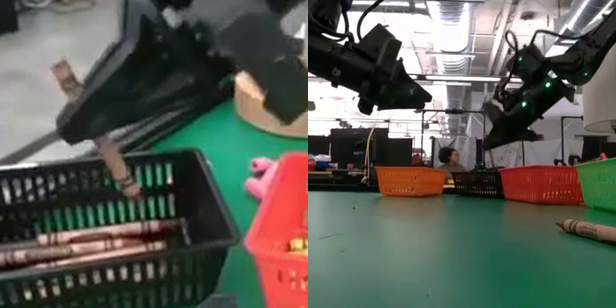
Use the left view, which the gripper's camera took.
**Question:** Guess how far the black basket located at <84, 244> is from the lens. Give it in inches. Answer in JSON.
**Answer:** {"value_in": 14.4}

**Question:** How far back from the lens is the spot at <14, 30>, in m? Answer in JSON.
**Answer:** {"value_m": 3.114}

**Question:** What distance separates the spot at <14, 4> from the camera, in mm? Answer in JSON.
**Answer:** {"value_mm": 3060}

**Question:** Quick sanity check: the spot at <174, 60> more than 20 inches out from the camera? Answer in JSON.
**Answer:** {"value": false}

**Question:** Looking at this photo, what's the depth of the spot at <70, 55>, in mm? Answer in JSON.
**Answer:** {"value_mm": 2833}

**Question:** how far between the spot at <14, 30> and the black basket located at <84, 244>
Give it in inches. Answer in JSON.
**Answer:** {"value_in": 113.9}

